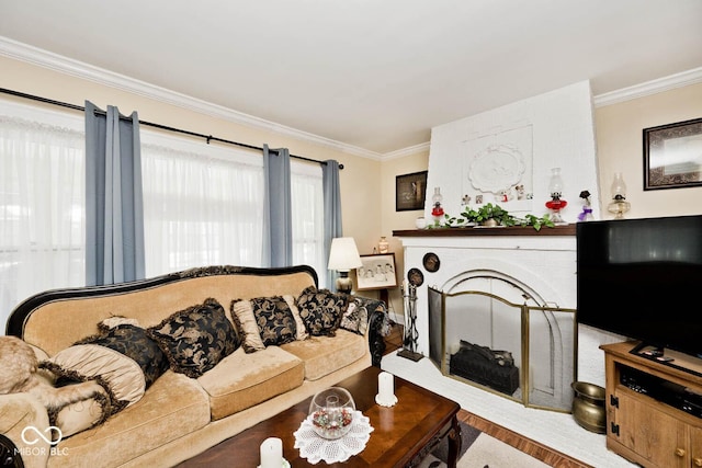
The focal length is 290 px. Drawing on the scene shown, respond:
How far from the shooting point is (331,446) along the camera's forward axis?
1202 millimetres

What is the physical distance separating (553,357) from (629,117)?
2141mm

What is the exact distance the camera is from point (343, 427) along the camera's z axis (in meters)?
1.25

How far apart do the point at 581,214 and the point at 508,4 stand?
1.63 m

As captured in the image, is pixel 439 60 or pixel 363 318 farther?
pixel 363 318

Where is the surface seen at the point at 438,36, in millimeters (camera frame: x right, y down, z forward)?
(543, -1229, 1777)

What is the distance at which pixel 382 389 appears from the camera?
151 cm

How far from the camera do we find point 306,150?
3.55 meters

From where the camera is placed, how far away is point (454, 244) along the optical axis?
2.85 m

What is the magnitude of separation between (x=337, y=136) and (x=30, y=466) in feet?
11.3

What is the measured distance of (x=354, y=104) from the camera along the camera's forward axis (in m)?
2.72

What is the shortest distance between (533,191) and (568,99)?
78 centimetres

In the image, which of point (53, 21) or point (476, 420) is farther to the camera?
point (476, 420)

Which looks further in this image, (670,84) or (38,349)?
(670,84)

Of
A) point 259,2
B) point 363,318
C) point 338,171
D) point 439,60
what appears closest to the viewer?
point 259,2

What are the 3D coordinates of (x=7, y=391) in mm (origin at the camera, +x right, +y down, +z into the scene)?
(-1381, 634, 1146)

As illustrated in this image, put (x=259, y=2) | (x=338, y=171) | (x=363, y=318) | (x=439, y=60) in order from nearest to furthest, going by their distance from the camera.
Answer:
(x=259, y=2)
(x=439, y=60)
(x=363, y=318)
(x=338, y=171)

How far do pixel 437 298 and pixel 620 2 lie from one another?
8.04 ft

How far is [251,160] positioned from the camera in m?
3.01

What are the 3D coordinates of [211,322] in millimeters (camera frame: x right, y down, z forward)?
(-1002, 636, 2045)

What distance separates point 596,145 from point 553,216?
63 cm

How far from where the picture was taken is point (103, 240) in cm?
212

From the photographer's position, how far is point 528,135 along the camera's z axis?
261 cm
